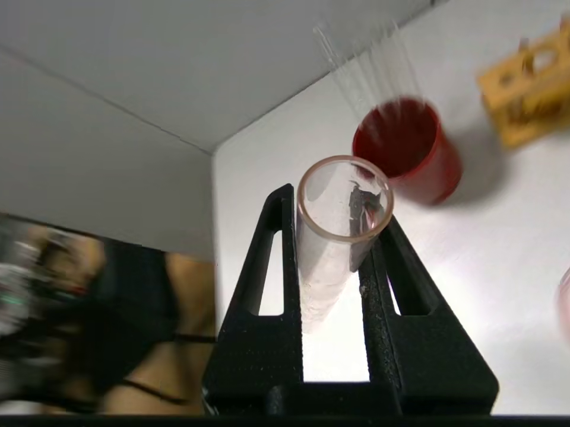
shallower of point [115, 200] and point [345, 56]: point [345, 56]
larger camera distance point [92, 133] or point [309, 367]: point [92, 133]
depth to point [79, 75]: 495 mm
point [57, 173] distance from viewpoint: 672 mm
